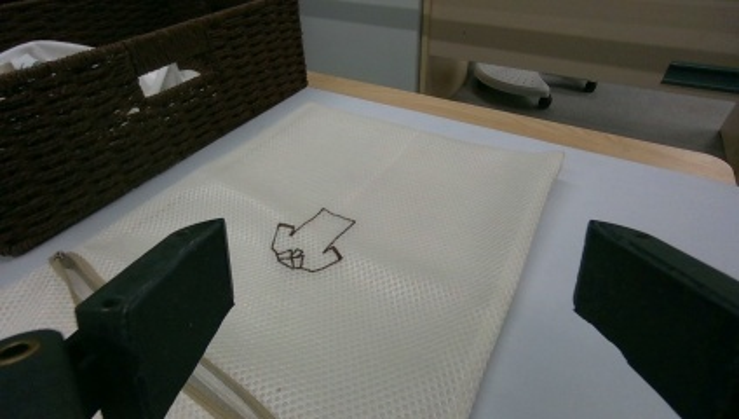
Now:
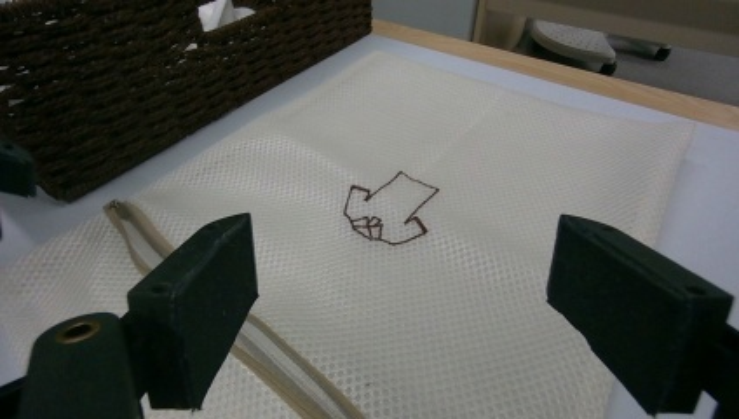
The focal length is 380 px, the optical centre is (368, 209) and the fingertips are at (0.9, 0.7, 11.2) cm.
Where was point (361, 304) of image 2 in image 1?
[281, 324]
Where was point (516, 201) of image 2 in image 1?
[421, 227]
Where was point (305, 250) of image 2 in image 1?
[234, 282]
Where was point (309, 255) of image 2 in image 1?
[237, 286]
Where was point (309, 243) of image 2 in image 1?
[238, 276]
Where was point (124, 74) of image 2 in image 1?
[69, 138]
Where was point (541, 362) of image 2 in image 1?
[427, 364]
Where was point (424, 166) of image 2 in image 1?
[344, 202]
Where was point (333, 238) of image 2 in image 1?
[261, 270]
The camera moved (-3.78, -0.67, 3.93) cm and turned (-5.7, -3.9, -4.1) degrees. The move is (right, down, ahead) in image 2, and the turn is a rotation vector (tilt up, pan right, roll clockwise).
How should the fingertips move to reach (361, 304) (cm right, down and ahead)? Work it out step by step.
Same point in image 1: (281, 324)
Lens distortion: small
Corrected for the turn = (281, 324) rotated by (5.7, 3.9, 4.1) degrees = (303, 277)
Shift in x = 303 − 361 = -58 px
Pixels from centre = 303 − 368 = -65 px
Depth = (focal length × move right − pixels from centre × move ahead) / shift = (380 × (-3.78) − (-65) × 3.93) / (-58) = (-1436.4 − (-255.45)) / (-58) = -1180.95 / (-58) = 20.4 cm
Right of the camera = (x − centre x) × depth / focal length = (361 − 368) × 20.4 / 380 = -0.4 cm
Down from the camera = (y − centre y) × depth / focal length = (304 − 209) × 20.4 / 380 = 5.1 cm
Offset = (right, down, depth) − fingertips = (-0.4, 5.1, 20.4) − (0.9, 0.7, 11.2) = (-1.3, 4.4, 9.2) cm
If I closed now, would that point be between the fingertips? no
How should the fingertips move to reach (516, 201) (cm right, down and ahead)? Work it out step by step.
Same point in image 1: (421, 227)
Lens distortion: small
Corrected for the turn = (421, 227) rotated by (5.7, 3.9, 4.1) degrees = (448, 194)
Shift in x = 448 − 516 = -68 px
Pixels from centre = 448 − 368 = 80 px
Depth = (focal length × move right − pixels from centre × move ahead) / shift = (380 × (-3.78) − 80 × 3.93) / (-68) = (-1436.4 − 314.4) / (-68) = -1750.8 / (-68) = 25.7 cm
Right of the camera = (x − centre x) × depth / focal length = (516 − 368) × 25.7 / 380 = 10.0 cm
Down from the camera = (y − centre y) × depth / focal length = (201 − 209) × 25.7 / 380 = -0.5 cm
Offset = (right, down, depth) − fingertips = (10.0, -0.5, 25.7) − (0.9, 0.7, 11.2) = (9.1, -1.2, 14.5) cm
If I closed now, would that point be between the fingertips? no
